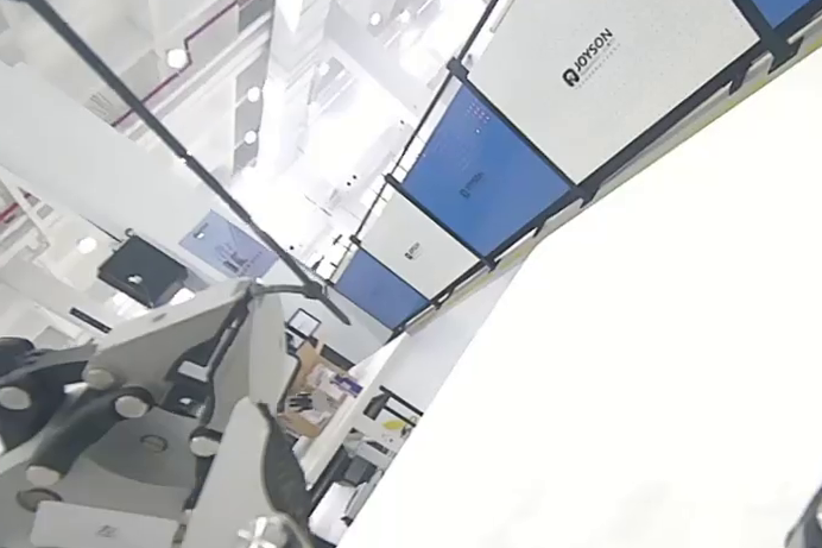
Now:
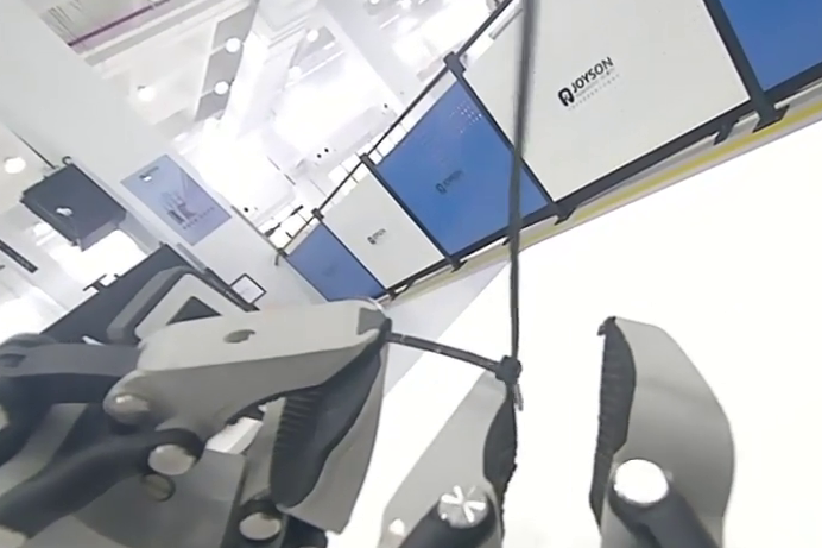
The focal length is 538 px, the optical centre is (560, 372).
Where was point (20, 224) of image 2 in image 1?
[101, 297]
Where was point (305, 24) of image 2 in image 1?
[315, 59]
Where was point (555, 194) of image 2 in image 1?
[576, 177]
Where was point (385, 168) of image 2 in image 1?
[410, 183]
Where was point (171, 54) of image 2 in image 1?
[201, 114]
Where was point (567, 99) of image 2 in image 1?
[572, 79]
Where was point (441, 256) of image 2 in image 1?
[476, 259]
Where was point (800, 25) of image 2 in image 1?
out of view
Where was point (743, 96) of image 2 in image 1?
[752, 38]
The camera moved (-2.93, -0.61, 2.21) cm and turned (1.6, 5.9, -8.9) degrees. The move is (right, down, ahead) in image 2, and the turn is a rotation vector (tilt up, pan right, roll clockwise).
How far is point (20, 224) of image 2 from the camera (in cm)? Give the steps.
Same point in image 1: (101, 297)
Lens distortion: too large to triangulate
Depth ~ 507.3 cm
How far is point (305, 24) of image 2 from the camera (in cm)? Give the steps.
Same point in image 1: (315, 59)
Lens distortion: small
Without the rotation = (315, 59) rotated by (-1.6, -5.9, 8.9) degrees = (303, 25)
Disparity in x = 303 - 305 = -2 px, too small to triangulate
Depth ~ 663.4 cm
